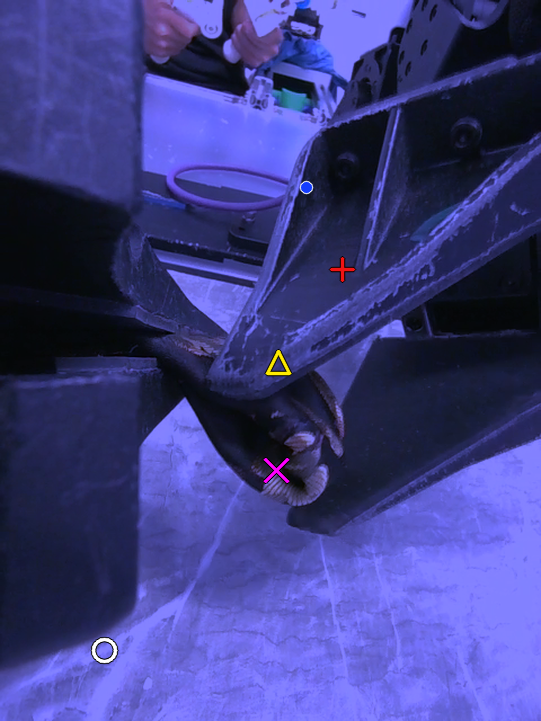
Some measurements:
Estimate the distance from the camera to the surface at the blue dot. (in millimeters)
114 millimeters
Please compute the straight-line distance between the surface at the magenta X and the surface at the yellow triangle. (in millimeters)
21 millimeters
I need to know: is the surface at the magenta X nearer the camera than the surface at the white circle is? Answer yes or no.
Yes
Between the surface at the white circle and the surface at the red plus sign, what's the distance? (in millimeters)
138 millimeters
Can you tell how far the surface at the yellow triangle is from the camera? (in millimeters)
83 millimeters
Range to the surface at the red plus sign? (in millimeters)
97 millimeters
